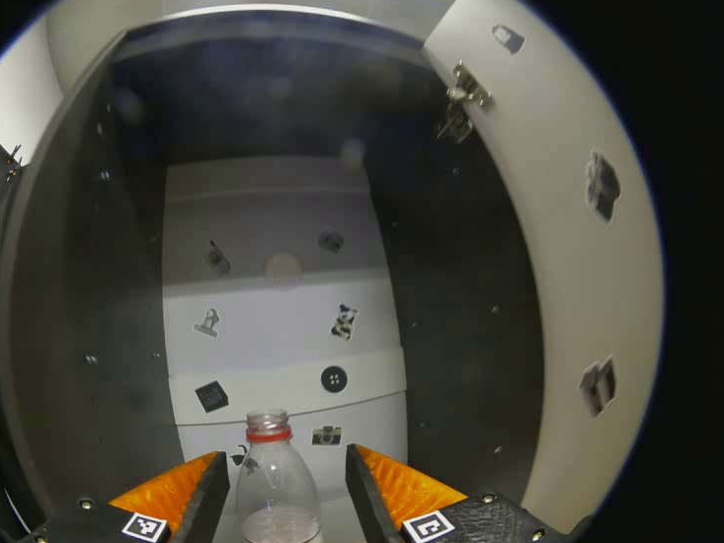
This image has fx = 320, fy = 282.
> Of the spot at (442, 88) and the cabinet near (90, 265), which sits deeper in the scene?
The spot at (442, 88)
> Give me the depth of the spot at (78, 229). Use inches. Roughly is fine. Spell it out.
Six inches
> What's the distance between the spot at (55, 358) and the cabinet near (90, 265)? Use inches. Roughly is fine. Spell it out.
Four inches
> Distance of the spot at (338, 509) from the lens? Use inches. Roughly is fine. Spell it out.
Twelve inches
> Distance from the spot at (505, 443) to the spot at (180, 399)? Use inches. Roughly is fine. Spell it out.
Fifteen inches
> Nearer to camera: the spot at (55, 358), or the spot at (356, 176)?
The spot at (55, 358)
